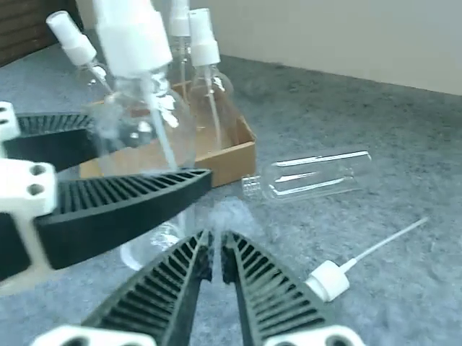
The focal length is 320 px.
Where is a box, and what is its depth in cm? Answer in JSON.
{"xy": [232, 163], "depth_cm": 29.8}
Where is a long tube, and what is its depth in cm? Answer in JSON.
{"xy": [207, 72], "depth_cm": 26.8}
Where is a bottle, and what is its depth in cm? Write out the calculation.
Location: (329, 172)
Endpoints: (242, 186), (371, 165)
Span in the image = sqrt((371 - 242)^2 + (186 - 165)^2) = 131 px
Actual span: about 12.9 cm
Distance from the camera = focal length * actual span / span in the image = 320 * 12.9 / 131 = 31.5 cm
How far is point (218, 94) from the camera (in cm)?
28.0
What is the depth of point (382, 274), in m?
0.236
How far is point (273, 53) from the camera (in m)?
0.497
